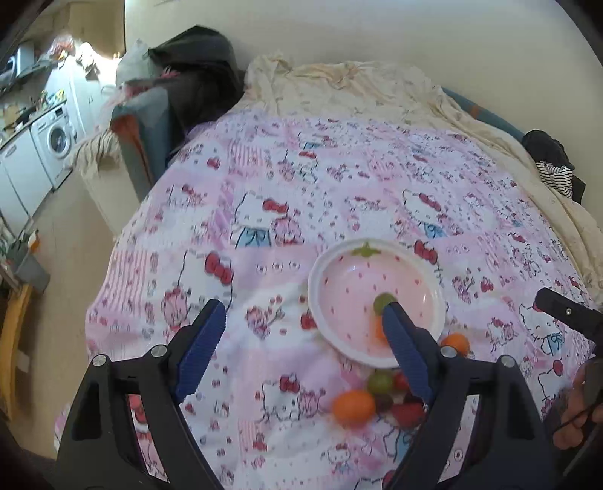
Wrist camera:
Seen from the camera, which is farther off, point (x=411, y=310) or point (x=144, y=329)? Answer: Point (x=411, y=310)
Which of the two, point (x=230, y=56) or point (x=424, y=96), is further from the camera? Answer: Point (x=424, y=96)
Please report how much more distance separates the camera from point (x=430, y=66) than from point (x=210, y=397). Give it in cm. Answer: 90.6 cm
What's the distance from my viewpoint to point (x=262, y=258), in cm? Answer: 32.0 cm
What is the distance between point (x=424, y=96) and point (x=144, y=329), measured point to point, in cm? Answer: 159.9 cm
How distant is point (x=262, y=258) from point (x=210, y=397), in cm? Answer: 19.6 cm
